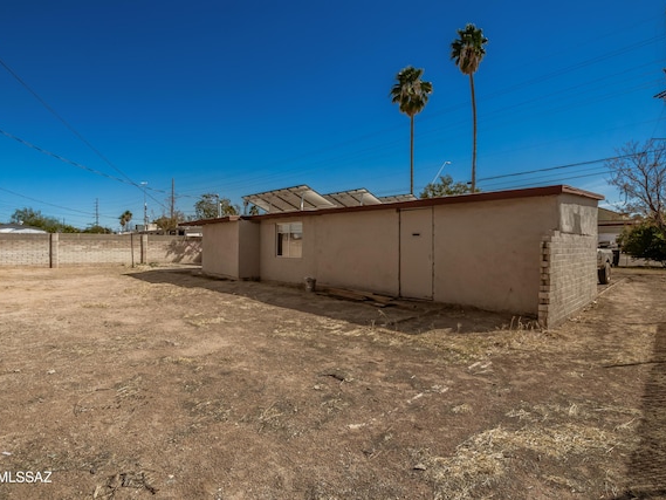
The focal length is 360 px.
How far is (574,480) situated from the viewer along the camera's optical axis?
239 cm

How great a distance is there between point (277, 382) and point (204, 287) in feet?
29.8

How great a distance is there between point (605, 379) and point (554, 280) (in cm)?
265

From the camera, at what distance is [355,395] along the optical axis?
12.2 feet

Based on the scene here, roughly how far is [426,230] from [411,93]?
642 inches

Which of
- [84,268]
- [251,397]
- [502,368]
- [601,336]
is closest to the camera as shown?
[251,397]

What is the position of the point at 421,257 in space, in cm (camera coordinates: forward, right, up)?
(893, 219, -18)

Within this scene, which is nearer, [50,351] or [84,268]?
[50,351]

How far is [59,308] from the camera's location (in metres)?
8.17

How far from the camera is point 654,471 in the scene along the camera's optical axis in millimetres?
2477

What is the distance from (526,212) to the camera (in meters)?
7.24

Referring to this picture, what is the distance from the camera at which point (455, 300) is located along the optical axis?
8292 mm

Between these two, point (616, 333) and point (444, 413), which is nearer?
point (444, 413)

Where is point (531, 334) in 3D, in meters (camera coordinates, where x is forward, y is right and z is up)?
(6.10, 3.32, -1.41)

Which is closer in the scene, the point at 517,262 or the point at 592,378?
the point at 592,378

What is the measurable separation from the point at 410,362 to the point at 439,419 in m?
1.60

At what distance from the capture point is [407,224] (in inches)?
363

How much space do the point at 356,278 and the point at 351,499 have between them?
831cm

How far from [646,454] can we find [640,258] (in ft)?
76.4

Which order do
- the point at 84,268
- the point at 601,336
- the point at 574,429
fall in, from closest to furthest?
1. the point at 574,429
2. the point at 601,336
3. the point at 84,268

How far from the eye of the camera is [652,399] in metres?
3.61

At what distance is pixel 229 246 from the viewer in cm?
1433

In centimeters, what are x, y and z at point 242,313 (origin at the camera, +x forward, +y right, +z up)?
(802, -203, -142)
